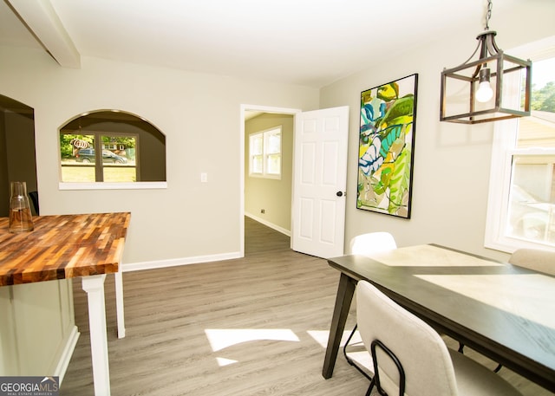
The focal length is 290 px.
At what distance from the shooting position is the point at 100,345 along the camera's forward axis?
1.19 metres

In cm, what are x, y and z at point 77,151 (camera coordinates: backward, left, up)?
(-670, 461, 108)

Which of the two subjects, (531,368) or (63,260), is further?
(63,260)

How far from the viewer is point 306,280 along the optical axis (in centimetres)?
333

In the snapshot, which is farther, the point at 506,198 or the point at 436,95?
the point at 436,95

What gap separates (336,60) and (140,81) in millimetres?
2337

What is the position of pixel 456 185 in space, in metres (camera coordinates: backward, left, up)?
(-2.60, -1.60, 0.11)

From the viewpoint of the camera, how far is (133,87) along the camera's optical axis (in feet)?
11.3

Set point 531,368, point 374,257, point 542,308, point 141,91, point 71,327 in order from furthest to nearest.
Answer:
point 141,91 > point 71,327 > point 374,257 > point 542,308 > point 531,368

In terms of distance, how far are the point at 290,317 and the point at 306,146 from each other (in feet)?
8.19

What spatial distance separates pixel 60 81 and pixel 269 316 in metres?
3.30

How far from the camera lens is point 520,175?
2238 millimetres

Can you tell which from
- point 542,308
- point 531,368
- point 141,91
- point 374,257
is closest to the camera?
point 531,368

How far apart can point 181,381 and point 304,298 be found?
140 cm

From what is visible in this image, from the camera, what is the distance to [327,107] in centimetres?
434

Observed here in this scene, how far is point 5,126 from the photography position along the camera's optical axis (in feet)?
19.2

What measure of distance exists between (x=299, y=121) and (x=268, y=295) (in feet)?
8.31

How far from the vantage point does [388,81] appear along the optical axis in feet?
10.7

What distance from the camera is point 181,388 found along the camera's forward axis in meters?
1.69

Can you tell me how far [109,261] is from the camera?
3.79 feet

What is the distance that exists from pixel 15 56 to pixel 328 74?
350cm

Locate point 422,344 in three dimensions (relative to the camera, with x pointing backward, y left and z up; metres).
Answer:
(-0.86, -0.43, -0.44)
